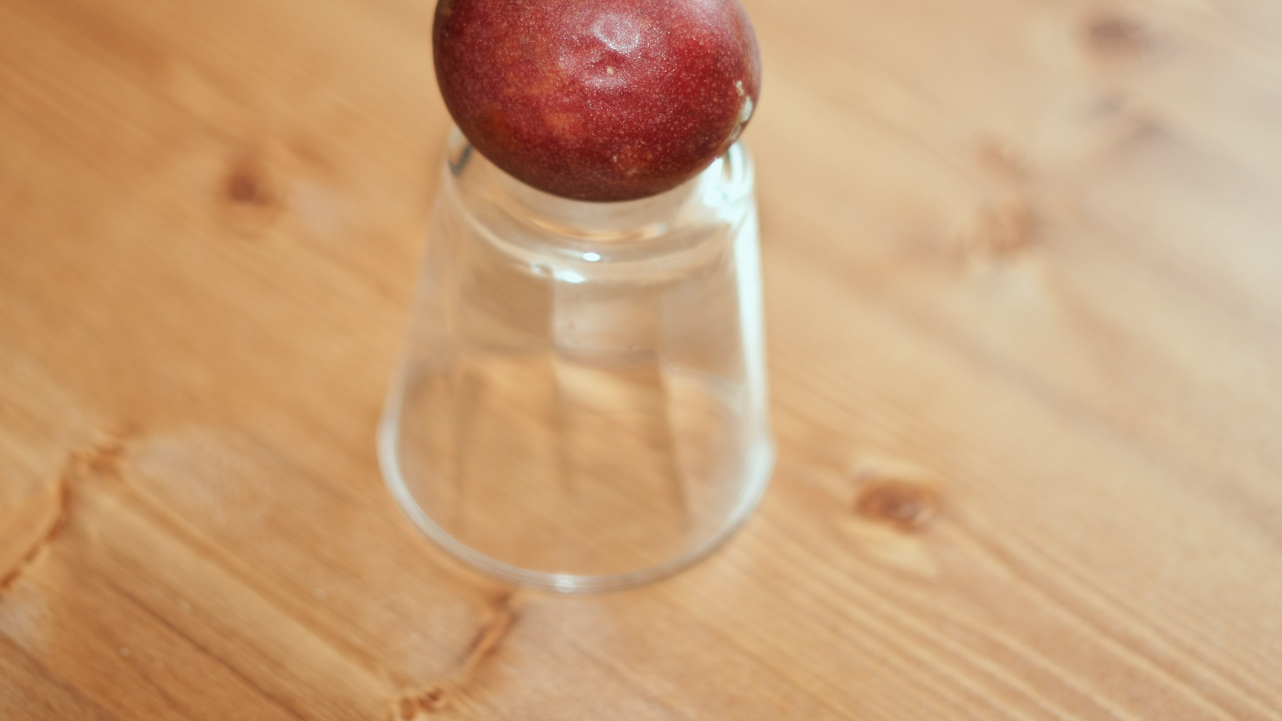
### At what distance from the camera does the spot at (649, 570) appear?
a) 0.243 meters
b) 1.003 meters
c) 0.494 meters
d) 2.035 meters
c) 0.494 meters

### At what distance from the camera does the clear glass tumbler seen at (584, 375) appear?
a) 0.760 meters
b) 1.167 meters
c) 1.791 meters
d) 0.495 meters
d) 0.495 meters

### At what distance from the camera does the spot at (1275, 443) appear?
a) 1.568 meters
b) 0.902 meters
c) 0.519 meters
c) 0.519 meters

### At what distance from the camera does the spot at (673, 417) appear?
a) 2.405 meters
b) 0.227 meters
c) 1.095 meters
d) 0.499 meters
d) 0.499 meters

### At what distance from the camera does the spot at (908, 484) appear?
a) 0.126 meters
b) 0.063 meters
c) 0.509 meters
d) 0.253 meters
c) 0.509 meters

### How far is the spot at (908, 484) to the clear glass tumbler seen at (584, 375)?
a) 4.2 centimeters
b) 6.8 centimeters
b) 6.8 centimeters

